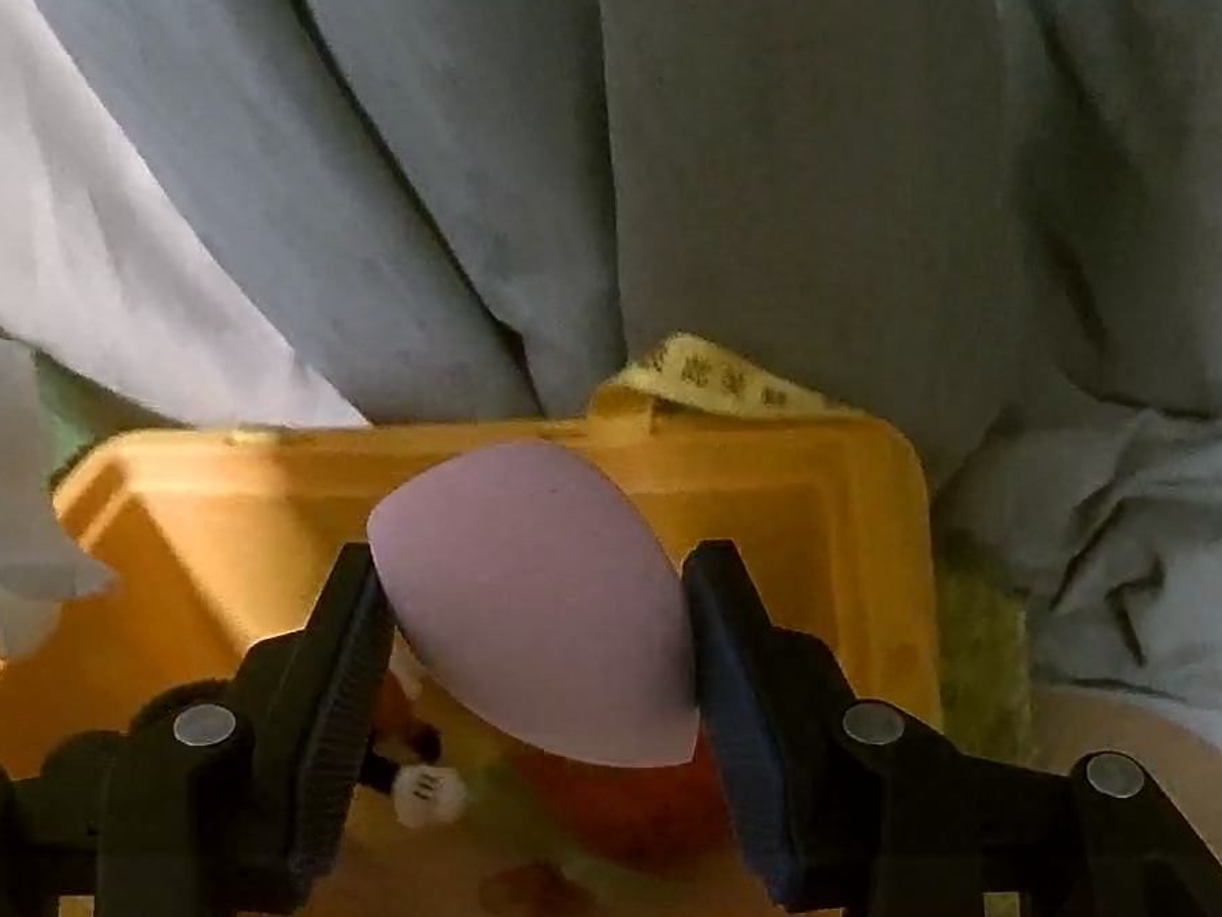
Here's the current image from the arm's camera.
How far off is the pink egg-shaped sponge from whoever took this picture? Roughly is fine. -> 96 mm
Quick one: is the pink egg-shaped sponge under 70 mm wide? (Y/N) -> Y
